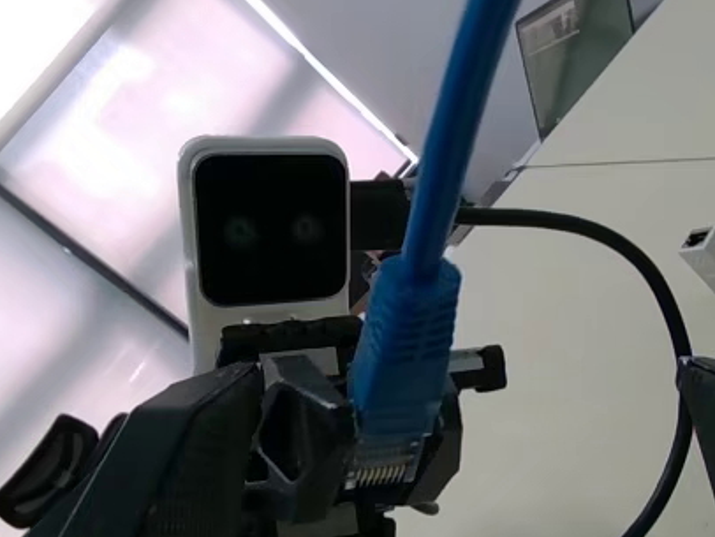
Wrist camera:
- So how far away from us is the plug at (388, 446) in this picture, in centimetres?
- around 12.0 centimetres
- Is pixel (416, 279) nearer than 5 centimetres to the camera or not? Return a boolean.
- false
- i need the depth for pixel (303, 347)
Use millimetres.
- around 187 millimetres
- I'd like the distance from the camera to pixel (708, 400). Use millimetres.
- around 91 millimetres
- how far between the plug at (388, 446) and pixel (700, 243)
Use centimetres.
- around 28.5 centimetres
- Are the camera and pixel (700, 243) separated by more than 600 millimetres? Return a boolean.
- false
